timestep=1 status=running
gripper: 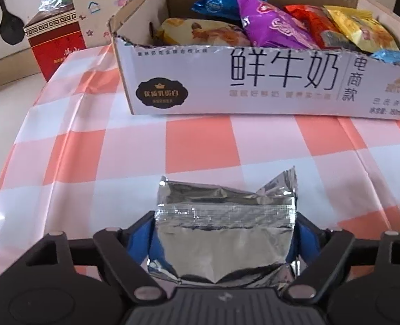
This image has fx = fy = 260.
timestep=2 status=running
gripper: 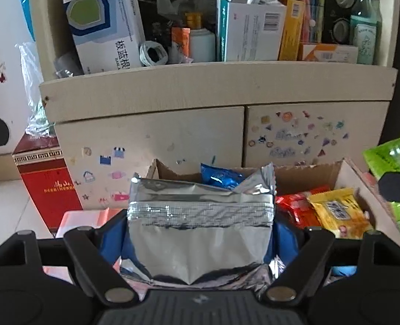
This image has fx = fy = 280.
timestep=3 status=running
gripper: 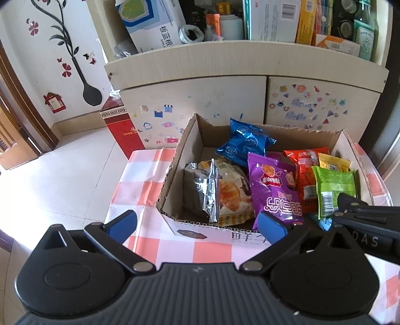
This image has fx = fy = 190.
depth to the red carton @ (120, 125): 0.597 meters
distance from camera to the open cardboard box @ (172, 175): 0.244 meters
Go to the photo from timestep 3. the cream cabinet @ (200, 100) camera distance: 0.311 meters
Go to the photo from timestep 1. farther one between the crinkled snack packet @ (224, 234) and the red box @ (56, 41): The red box
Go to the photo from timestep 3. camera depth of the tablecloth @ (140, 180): 0.356 meters
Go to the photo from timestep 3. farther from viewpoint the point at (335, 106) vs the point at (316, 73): The point at (335, 106)
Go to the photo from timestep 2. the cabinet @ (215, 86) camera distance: 0.338 meters
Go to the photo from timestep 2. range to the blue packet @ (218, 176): 0.355 meters
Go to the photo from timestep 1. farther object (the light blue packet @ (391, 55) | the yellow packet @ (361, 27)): The yellow packet
